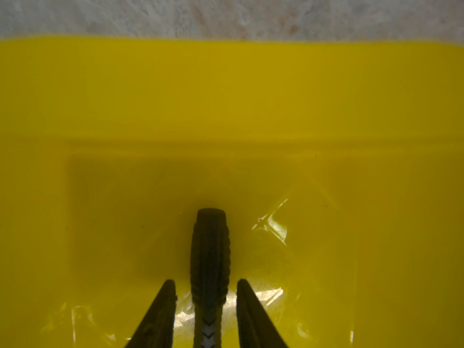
gripper approach offset of the bright yellow rectangular plastic bin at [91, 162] (cm) ... 3.1
alignment offset from the gripper's centerline to the bright yellow rectangular plastic bin (cm; use signs: + is right and up) ... (-5.7, 5.0)
